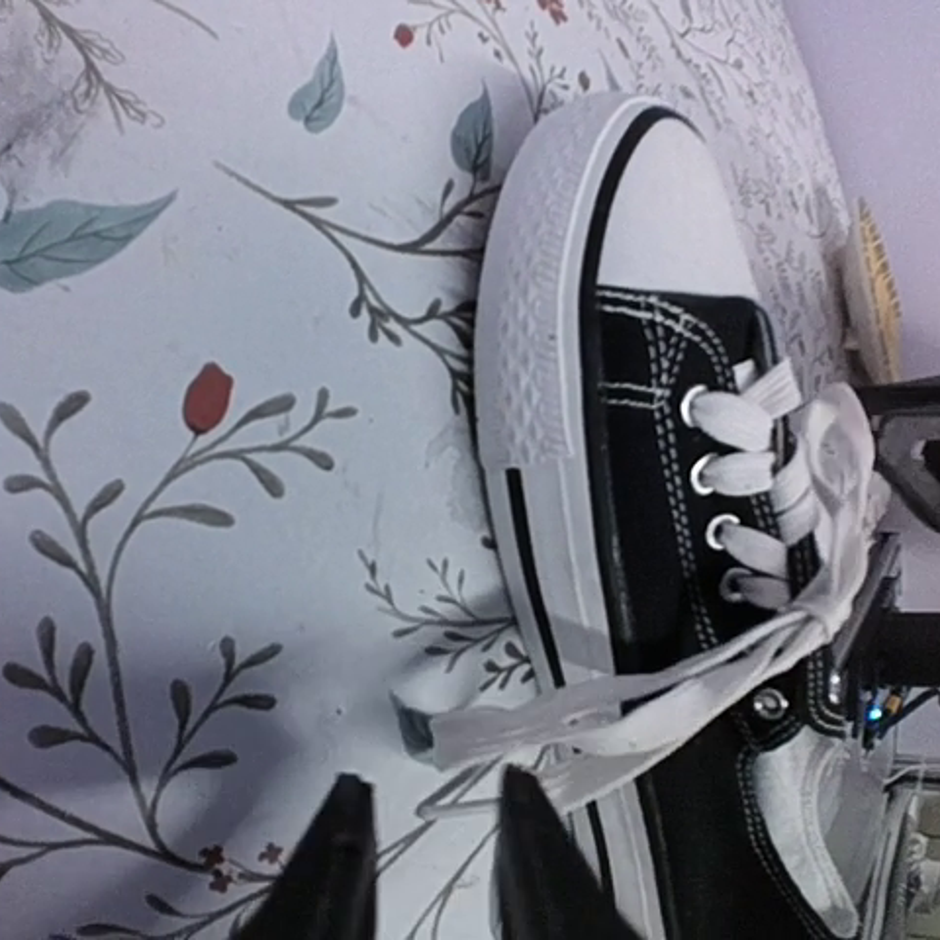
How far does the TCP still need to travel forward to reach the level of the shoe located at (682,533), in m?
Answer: 0.057
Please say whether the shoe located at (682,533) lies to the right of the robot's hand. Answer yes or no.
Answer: Yes
